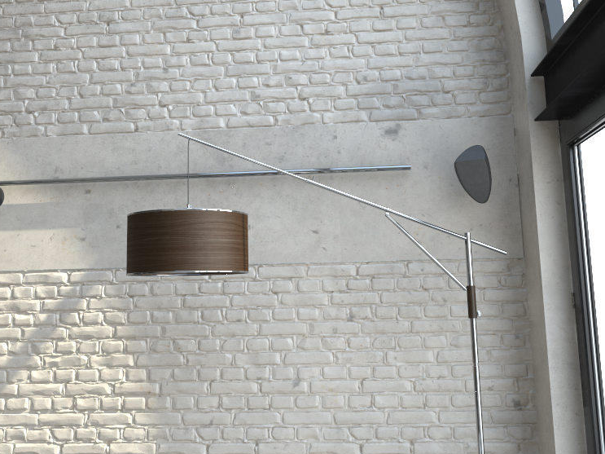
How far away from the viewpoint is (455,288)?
155 inches

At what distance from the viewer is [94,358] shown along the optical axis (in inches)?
160

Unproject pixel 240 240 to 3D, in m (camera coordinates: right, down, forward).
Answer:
(-0.28, 0.06, 3.23)

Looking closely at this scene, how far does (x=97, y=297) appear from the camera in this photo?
13.4 ft

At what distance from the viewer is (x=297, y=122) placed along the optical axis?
13.4ft

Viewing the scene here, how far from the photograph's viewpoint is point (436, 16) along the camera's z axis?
13.4ft

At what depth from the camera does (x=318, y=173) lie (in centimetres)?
400

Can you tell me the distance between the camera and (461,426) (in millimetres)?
3878

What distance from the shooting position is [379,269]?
3.98 metres

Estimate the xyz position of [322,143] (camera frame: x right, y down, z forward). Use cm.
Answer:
(12, -48, 406)

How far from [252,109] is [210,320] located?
3.99 feet

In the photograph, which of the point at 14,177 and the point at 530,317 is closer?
the point at 530,317

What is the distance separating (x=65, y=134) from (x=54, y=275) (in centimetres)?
82

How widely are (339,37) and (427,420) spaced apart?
2.16 meters

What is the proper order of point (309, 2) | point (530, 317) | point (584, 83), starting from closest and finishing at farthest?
point (584, 83)
point (530, 317)
point (309, 2)

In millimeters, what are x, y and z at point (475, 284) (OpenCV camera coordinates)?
(926, 303, 3928)

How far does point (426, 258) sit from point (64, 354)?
2.08 meters

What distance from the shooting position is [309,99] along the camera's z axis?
4.09 meters

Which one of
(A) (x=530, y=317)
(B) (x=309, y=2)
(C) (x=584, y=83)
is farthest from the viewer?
(B) (x=309, y=2)

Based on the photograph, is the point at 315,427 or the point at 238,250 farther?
the point at 315,427

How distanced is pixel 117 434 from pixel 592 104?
2.94 metres

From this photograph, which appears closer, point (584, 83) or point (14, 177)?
point (584, 83)

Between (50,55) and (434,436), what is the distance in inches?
121
